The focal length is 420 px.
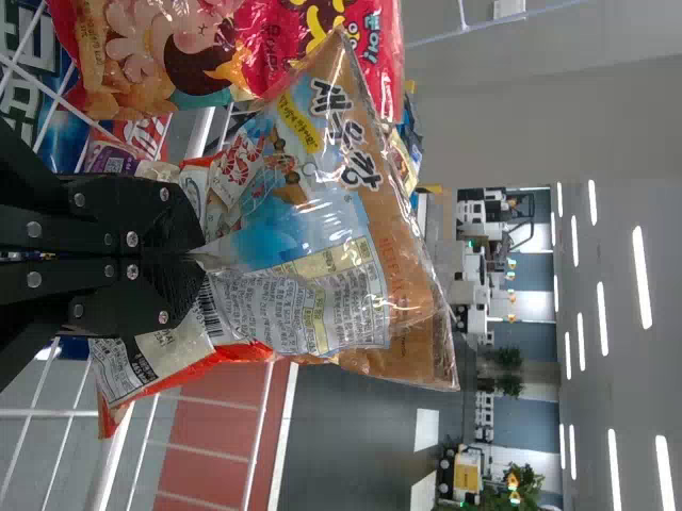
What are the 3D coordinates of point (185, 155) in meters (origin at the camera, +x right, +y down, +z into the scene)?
(-0.123, -0.075, 0.322)

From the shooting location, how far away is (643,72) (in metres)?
1.45

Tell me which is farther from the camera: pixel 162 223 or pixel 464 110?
pixel 464 110

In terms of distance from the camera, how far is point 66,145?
255 millimetres

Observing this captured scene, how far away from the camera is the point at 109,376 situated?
0.15 m

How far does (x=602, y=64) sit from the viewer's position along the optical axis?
145.3 cm

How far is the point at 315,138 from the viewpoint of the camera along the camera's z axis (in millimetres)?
133

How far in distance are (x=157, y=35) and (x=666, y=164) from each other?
6.976 feet

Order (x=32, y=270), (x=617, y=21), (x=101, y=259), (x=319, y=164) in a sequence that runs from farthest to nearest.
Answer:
(x=617, y=21) > (x=319, y=164) > (x=101, y=259) > (x=32, y=270)

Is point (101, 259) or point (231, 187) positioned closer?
point (101, 259)

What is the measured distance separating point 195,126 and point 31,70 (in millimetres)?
105

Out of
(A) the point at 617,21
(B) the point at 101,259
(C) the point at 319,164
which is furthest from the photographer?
(A) the point at 617,21

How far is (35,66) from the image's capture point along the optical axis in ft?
0.82

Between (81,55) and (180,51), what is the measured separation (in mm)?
50

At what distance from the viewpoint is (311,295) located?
134mm

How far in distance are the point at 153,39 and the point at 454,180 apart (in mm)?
2003

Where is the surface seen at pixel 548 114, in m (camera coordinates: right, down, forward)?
(0.805, -0.553, 1.658)

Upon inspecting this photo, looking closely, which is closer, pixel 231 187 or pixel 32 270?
pixel 32 270

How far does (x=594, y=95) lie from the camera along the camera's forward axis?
5.096 ft

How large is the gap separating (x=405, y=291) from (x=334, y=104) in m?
0.07

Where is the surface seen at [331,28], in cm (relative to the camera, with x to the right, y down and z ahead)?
(-0.9, -14.0, 26.0)

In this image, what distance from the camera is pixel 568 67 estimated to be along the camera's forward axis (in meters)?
1.50

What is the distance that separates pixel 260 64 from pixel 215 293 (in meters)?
0.17
